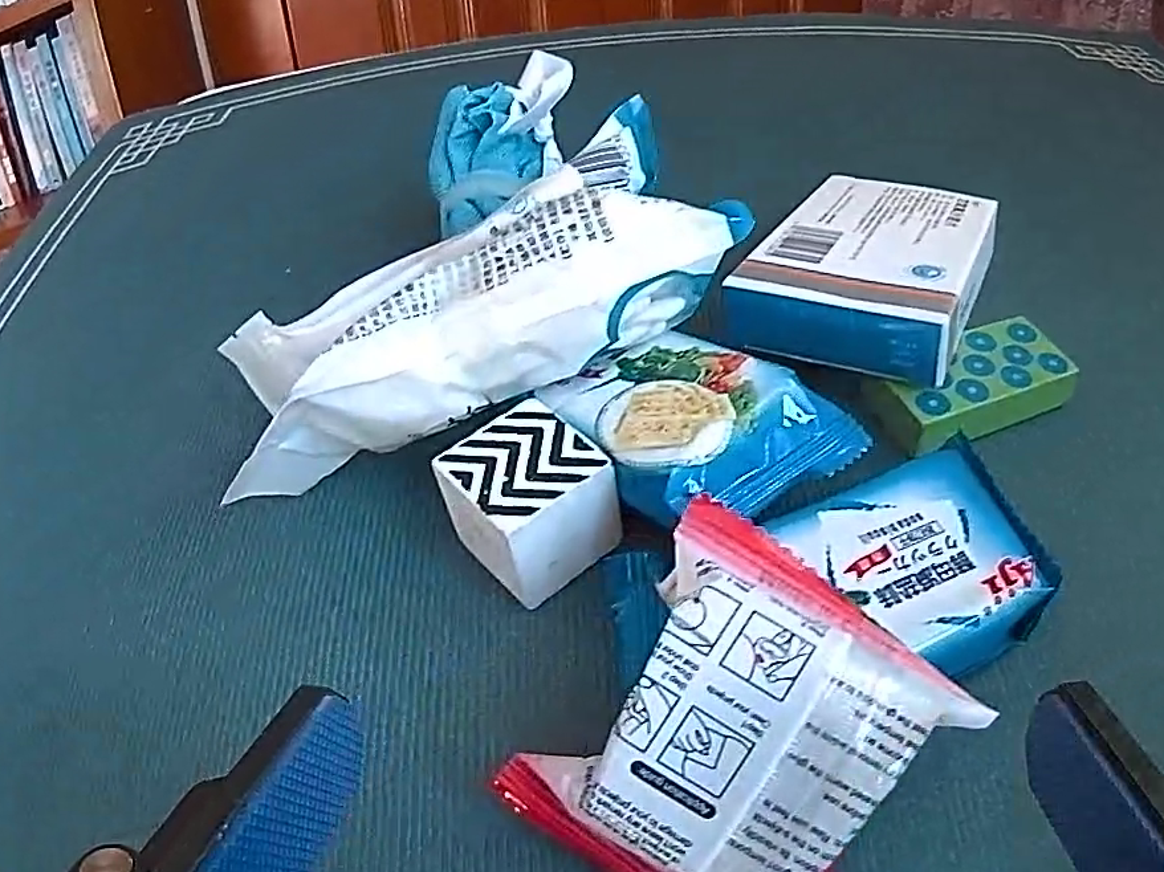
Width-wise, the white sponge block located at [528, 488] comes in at 4 centimetres.
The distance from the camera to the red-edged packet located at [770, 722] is 12 centimetres.
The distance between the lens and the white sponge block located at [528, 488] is 17 centimetres.
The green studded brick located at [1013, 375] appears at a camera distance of 22 centimetres.
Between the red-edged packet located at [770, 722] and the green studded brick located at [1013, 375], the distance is 14 centimetres.
